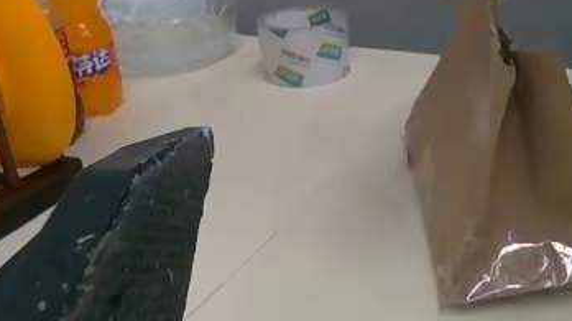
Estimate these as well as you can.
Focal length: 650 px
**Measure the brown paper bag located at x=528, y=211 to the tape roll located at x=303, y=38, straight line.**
13.3 inches.

